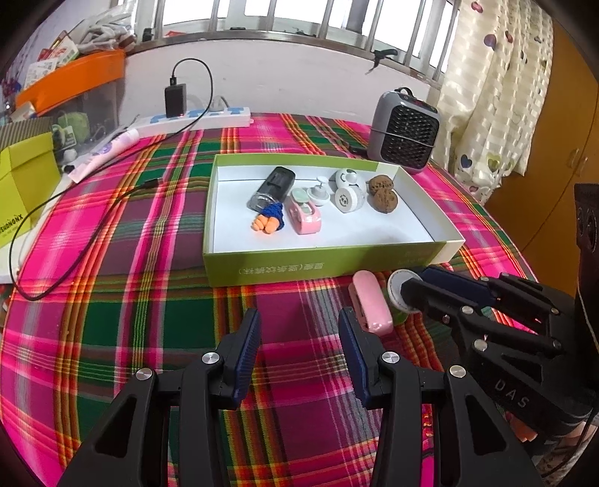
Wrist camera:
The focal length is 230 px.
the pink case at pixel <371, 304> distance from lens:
14.5cm
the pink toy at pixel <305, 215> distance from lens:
19.3cm
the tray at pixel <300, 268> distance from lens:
15.8cm
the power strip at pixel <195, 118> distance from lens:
34.2cm
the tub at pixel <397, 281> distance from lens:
14.6cm
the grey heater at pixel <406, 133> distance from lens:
29.4cm
